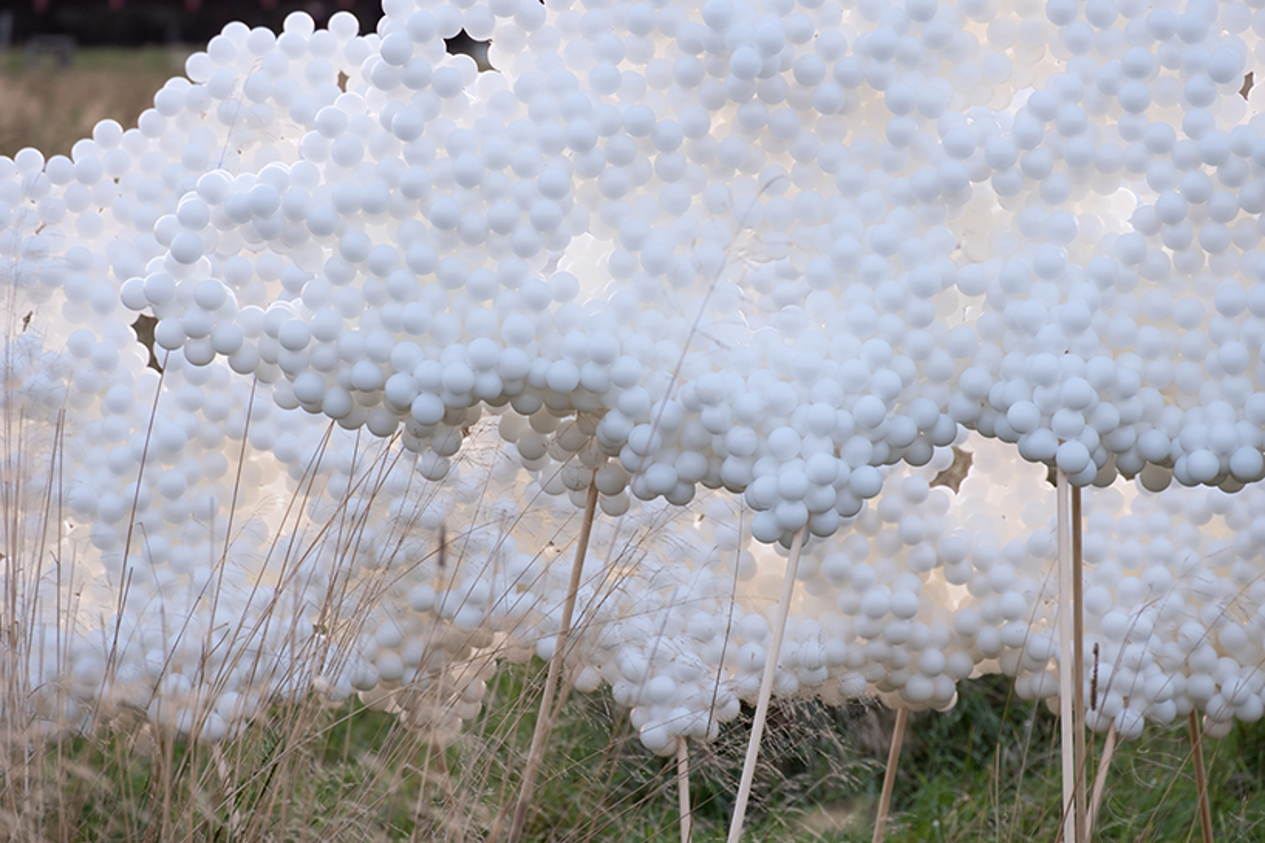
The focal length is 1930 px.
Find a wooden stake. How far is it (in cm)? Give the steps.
Location: (766, 690)
Edges: (732, 842), (800, 529)
Size in pixels = sqrt((800 - 732)^2 + (842 - 529)^2) = 320 px
Actual size: about 39.5 cm
Distance from the camera = focal length * actual size / size in pixels = 1930 * 39.5 / 320 = 238.2 cm
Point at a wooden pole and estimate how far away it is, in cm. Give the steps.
Location: (889, 775)
Edges: (877, 842), (902, 706)
Size in pixels = sqrt((902 - 877)^2 + (842 - 706)^2) = 138 px
Actual size: about 20.1 cm
Distance from the camera = focal length * actual size / size in pixels = 1930 * 20.1 / 138 = 281.1 cm
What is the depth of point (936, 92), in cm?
238.1
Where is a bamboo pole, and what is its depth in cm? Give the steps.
Location: (1066, 667)
Edges: (1063, 472), (1069, 840)
Size in pixels = sqrt((1069 - 1063)^2 + (840 - 472)^2) = 368 px
Actual size: about 46.3 cm
Distance from the camera = focal length * actual size / size in pixels = 1930 * 46.3 / 368 = 242.8 cm
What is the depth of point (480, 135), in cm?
240.4
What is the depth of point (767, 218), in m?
2.42
